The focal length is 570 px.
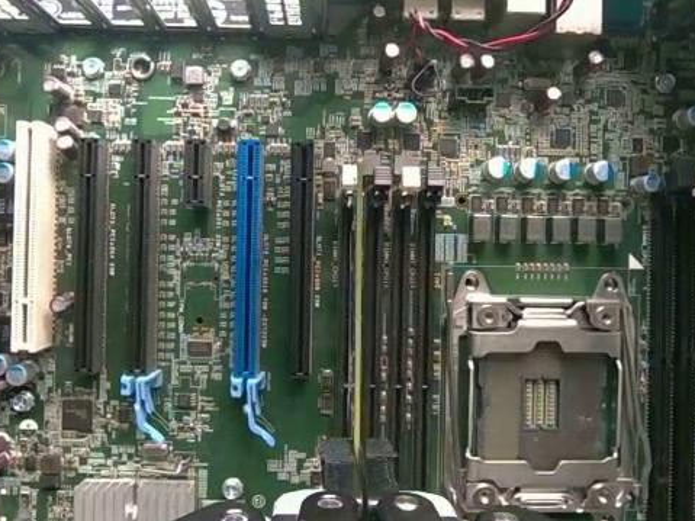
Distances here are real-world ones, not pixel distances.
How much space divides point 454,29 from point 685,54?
0.10m

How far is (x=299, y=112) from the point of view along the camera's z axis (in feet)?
0.74

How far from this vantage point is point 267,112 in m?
0.23

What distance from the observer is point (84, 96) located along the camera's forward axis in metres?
0.22

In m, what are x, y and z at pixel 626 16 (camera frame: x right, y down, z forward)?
(0.111, -0.097, 0.226)

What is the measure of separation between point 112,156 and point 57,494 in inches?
5.33

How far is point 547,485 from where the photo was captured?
229 mm

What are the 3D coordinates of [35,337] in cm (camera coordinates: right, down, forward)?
(-11.6, 2.9, 20.9)

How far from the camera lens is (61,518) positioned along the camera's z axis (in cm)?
22.4

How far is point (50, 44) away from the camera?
0.22 meters

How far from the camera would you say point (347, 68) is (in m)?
0.23

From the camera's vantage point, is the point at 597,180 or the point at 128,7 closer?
the point at 128,7

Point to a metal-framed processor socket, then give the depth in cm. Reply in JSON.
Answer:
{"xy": [540, 399], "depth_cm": 23.1}

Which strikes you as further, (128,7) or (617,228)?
(617,228)

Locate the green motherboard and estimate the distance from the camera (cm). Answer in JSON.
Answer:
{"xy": [301, 86], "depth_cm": 22.5}

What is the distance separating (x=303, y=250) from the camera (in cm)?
22.0

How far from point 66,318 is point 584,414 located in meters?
0.21

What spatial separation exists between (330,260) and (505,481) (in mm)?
110
